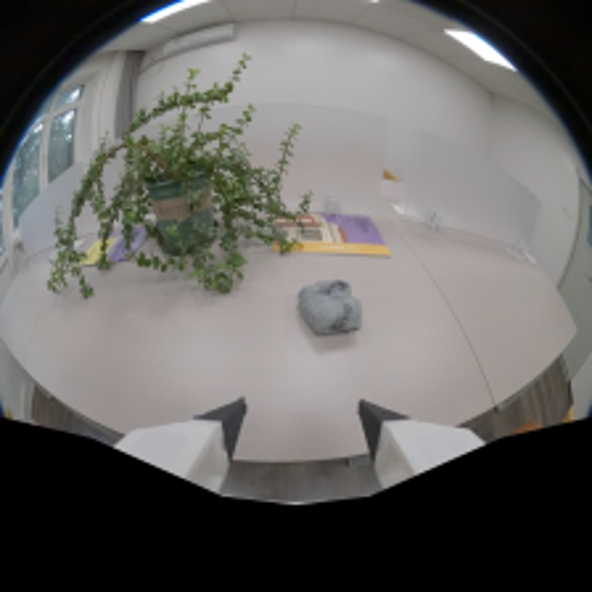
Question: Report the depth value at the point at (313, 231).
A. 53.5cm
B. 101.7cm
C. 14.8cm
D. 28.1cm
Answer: A.

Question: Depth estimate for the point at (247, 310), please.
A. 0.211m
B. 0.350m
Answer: B.

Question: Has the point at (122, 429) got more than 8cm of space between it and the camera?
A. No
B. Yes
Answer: B.

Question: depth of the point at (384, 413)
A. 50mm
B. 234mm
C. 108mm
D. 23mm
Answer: C.

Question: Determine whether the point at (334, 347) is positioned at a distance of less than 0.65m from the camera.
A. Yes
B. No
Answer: A.

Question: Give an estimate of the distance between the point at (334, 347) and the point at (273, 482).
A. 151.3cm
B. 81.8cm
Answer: B.

